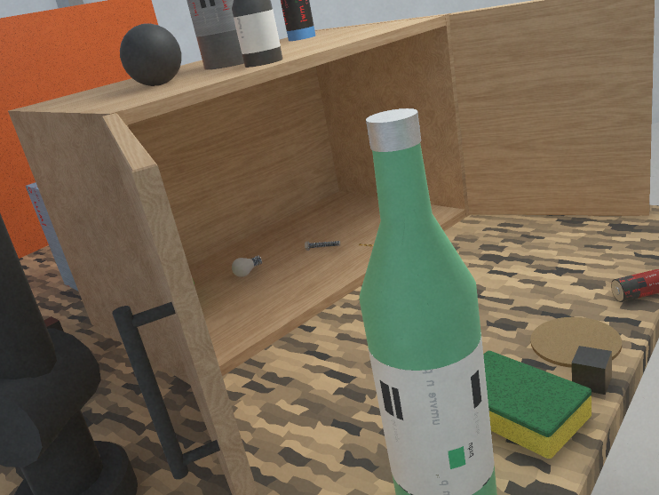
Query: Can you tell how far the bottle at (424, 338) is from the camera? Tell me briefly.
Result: 36.7 cm, roughly.
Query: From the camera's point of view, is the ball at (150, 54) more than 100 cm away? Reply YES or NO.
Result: NO.
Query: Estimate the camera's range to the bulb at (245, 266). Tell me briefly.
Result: The depth is 87.2 cm.
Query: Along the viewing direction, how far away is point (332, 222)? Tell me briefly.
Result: Approximately 101.9 cm.
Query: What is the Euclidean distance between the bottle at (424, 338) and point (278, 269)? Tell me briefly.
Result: My estimate is 53.6 cm.
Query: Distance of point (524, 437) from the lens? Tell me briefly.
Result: Somewhere near 49.8 cm.
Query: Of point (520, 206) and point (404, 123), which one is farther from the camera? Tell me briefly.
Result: That would be point (520, 206).
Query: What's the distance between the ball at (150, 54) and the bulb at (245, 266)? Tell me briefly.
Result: About 32.8 cm.
